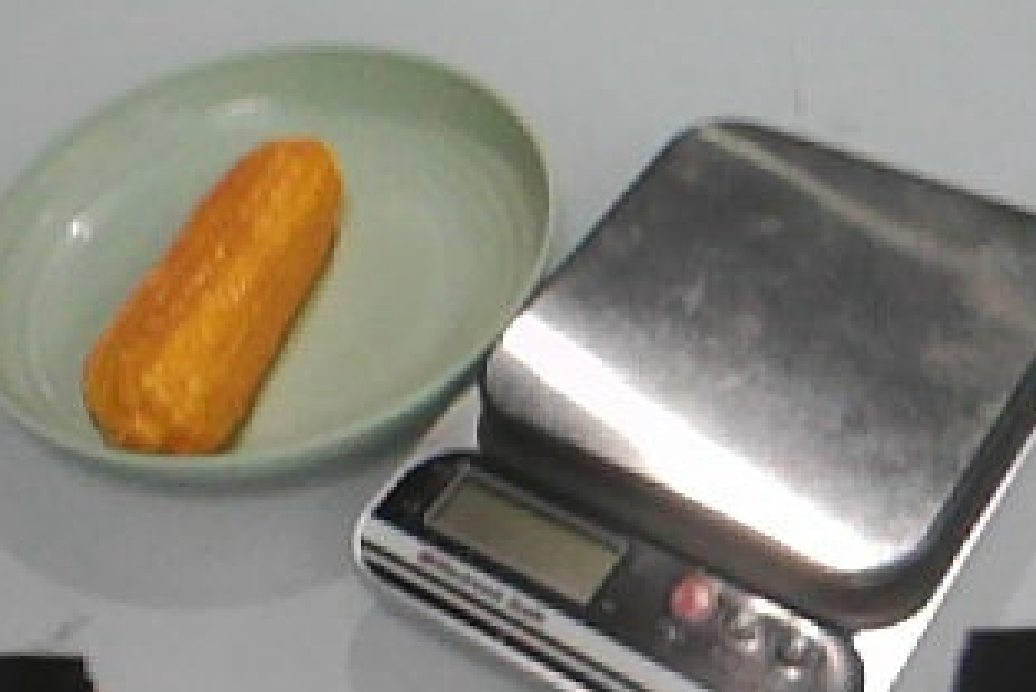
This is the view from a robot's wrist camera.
Of the two upright gridlines in a rule-of-thirds overlay, which one, right or left, is more distant from the scale at <719, 468>?
left
Where would the scale at <719, 468> land, bottom or top, once the image is given a quarter-turn clockwise?
bottom
Is it true that the corn at <177, 369> is anywhere but the left half of the image?
no
